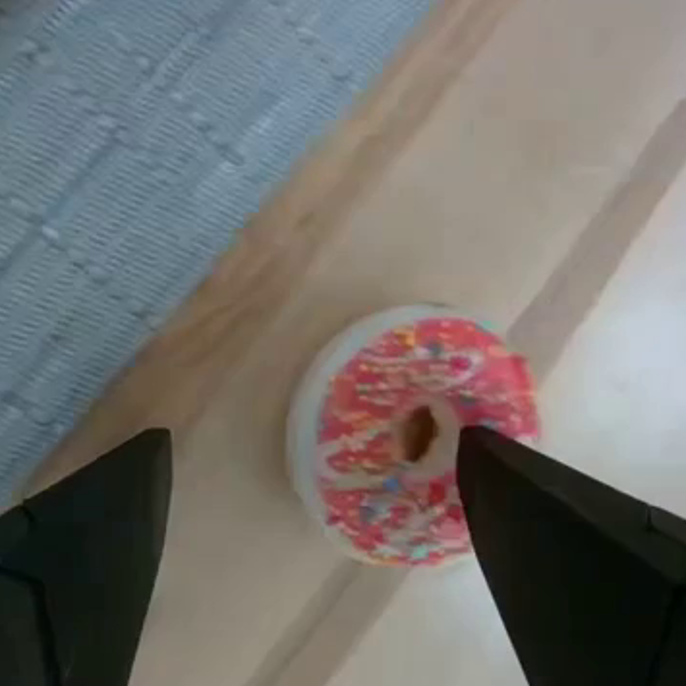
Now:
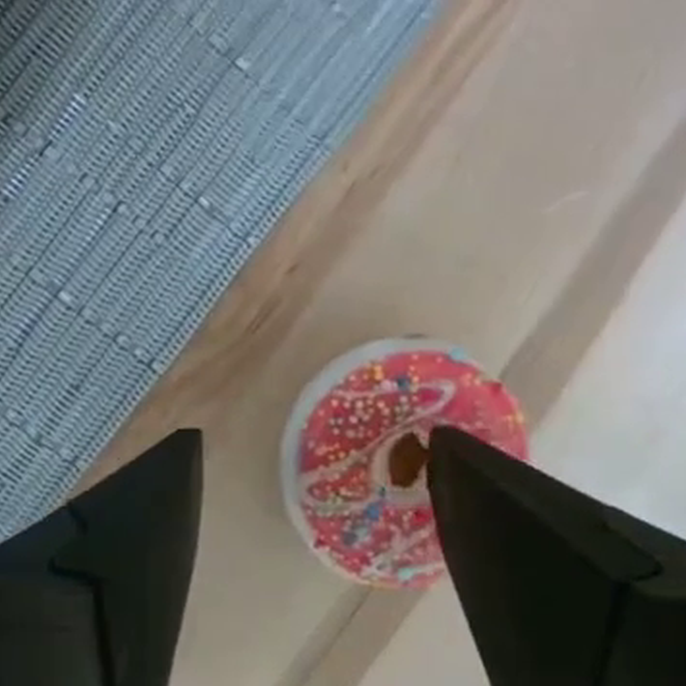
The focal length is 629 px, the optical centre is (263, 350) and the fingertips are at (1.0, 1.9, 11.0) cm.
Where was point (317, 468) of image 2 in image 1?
[340, 437]
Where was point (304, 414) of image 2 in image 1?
[324, 379]
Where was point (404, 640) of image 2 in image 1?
[391, 621]
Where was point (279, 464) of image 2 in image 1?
[287, 434]
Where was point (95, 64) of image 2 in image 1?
out of view
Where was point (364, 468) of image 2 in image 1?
[387, 439]
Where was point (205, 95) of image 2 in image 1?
[223, 16]
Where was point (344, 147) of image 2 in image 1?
[366, 94]
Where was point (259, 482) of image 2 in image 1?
[259, 454]
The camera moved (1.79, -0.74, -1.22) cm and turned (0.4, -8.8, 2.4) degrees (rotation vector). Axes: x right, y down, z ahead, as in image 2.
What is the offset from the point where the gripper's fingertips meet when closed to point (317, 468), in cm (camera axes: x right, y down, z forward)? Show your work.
In image 1: (340, 437)
Lens distortion: small
With the camera's turn undone = (340, 437) rotated by (-0.4, 8.8, -2.4) degrees = (445, 439)
Shift in x = 445 − 317 = 128 px
Pixels from centre = 445 − 263 = 182 px
Depth = (focal length × move right − pixels from centre × move ahead) ÷ shift = (629 × 1.79 − 182 × (-1.22)) ÷ 128 = (1125.91 − (-222.04)) ÷ 128 = 1347.95 ÷ 128 = 10.5 cm
Right of the camera = (x − centre x) × depth ÷ focal length = (317 − 263) × 10.5 ÷ 629 = 0.9 cm
Down from the camera = (y − centre y) × depth ÷ focal length = (468 − 350) × 10.5 ÷ 629 = 2.0 cm
From the fingertips = (right, down, depth) − fingertips = (0.9, 2.0, 10.5) − (1.0, 1.9, 11.0) = (-0.1, 0.1, -0.5) cm
Would closing now pinch that exact spot? yes
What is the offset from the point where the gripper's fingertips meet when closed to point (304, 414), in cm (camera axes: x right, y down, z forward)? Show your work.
In image 1: (324, 379)
Lens distortion: small
With the camera's turn undone = (324, 379) rotated by (-0.4, 8.8, -2.4) degrees = (425, 380)
Shift in x = 425 − 304 = 121 px
Pixels from centre = 425 − 263 = 162 px
Depth = (focal length × move right − pixels from centre × move ahead) ÷ shift = (629 × 1.79 − 162 × (-1.22)) ÷ 121 = (1125.91 − (-197.64)) ÷ 121 = 1323.55 ÷ 121 = 10.9 cm
Right of the camera = (x − centre x) × depth ÷ focal length = (304 − 263) × 10.9 ÷ 629 = 0.7 cm
Down from the camera = (y − centre y) × depth ÷ focal length = (414 − 350) × 10.9 ÷ 629 = 1.1 cm
From the fingertips = (right, down, depth) − fingertips = (0.7, 1.1, 10.9) − (1.0, 1.9, 11.0) = (-0.3, -0.8, -0.1) cm
Would closing now pinch that exact spot? yes
